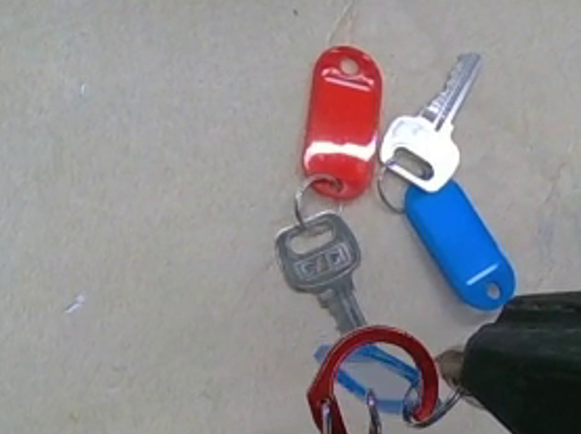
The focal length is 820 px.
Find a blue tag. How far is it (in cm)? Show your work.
Position in the image: (445, 221)
Opposite edges: (435, 259), (485, 228)
Size in the image = sqrt((485 - 435)^2 + (259 - 228)^2) = 59 px
Actual size ≈ 1.9 cm
Depth = focal length * actual size / size in the image = 820 * 1.9 / 59 = 26.4 cm
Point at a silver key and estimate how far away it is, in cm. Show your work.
Position in the image: (319, 269)
Opposite edges: (292, 287), (358, 265)
Size in the image = sqrt((358 - 292)^2 + (287 - 265)^2) = 70 px
Actual size ≈ 2.1 cm
Depth = focal length * actual size / size in the image = 820 * 2.1 / 70 = 24.6 cm
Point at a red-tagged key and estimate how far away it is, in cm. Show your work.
Position in the image: (338, 131)
Opposite edges: (335, 197), (351, 47)
Size in the image = sqrt((351 - 335)^2 + (197 - 47)^2) = 151 px
Actual size ≈ 4.8 cm
Depth = focal length * actual size / size in the image = 820 * 4.8 / 151 = 26.1 cm
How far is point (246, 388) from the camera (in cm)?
23.5
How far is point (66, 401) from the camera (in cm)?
21.5
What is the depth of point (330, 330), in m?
0.246
